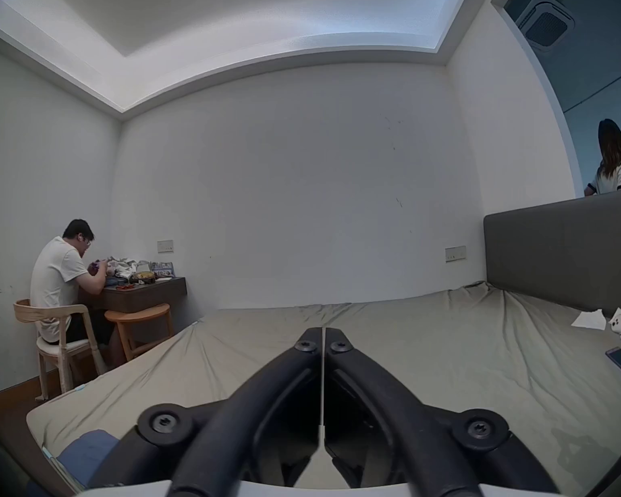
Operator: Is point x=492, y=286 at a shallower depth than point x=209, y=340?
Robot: Nope
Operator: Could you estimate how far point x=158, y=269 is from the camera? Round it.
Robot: 5 ft
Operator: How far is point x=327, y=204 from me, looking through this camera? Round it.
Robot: 5 ft
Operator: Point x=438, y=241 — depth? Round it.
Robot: 5 ft
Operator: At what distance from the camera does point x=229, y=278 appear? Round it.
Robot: 5 ft
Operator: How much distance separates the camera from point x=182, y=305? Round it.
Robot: 5 ft
